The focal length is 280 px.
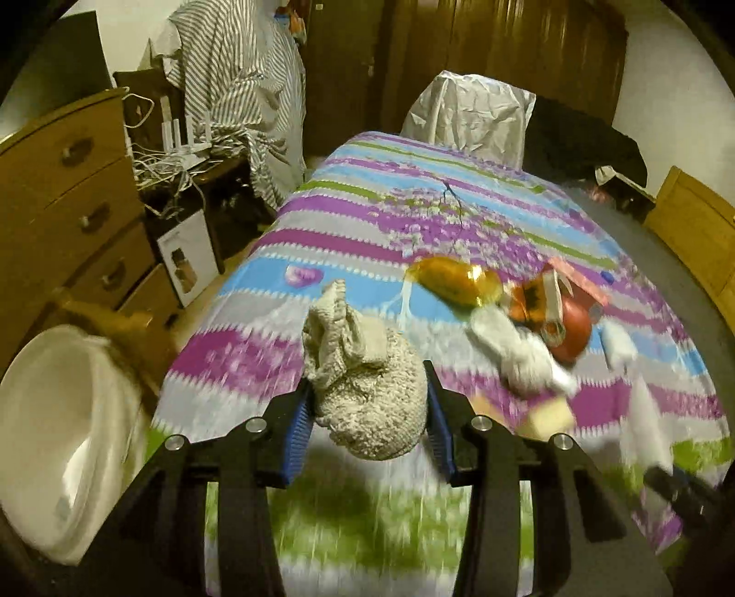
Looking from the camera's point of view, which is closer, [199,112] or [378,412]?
[378,412]

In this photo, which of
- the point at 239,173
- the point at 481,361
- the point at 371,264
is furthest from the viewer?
the point at 239,173

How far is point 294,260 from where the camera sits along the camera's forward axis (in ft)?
1.076

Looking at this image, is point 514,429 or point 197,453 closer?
point 197,453

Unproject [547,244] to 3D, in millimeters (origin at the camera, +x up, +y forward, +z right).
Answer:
(131, 520, 389)

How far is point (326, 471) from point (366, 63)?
272.5 centimetres

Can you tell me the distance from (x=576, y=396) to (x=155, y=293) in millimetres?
1051

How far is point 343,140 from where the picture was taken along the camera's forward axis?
227.9cm

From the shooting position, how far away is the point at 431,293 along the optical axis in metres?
0.321

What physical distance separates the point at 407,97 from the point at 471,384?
2.056 meters

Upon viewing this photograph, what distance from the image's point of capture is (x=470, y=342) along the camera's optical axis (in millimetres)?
270

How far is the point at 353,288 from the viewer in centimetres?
30.6

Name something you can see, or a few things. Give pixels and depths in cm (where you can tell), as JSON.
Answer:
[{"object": "gold wrapper", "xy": [455, 280], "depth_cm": 29.7}, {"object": "beige knitted cloth", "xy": [363, 381], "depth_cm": 9.0}, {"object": "striped cloth", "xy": [239, 92], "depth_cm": 87.1}, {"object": "white bin", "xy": [60, 436]}, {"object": "white plastic bag", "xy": [473, 115], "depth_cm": 123.1}, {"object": "striped bedspread", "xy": [414, 221], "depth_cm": 46.2}]

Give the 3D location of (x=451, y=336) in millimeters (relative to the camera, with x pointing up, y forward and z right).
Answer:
(-33, 275, 82)

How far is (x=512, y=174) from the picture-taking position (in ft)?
3.105

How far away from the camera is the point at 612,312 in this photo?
375mm

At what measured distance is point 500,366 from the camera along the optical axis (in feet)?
0.822

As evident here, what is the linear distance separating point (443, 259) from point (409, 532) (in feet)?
0.903
